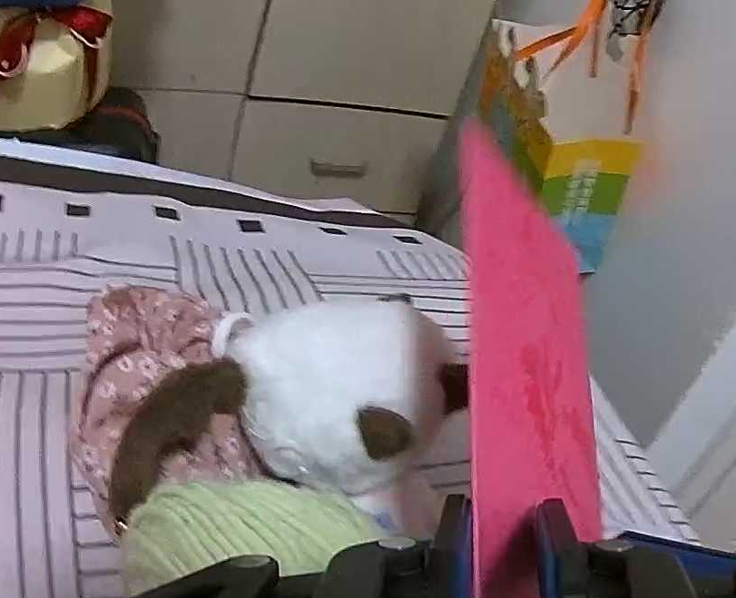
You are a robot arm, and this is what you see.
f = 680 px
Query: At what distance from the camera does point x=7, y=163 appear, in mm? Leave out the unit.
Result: 377
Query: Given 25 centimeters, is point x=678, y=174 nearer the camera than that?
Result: no
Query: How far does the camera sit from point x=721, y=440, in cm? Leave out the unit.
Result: 66.7
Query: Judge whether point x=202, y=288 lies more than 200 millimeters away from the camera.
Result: yes
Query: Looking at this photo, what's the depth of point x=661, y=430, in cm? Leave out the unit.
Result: 64.1
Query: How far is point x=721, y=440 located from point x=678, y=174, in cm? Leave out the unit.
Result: 30.0
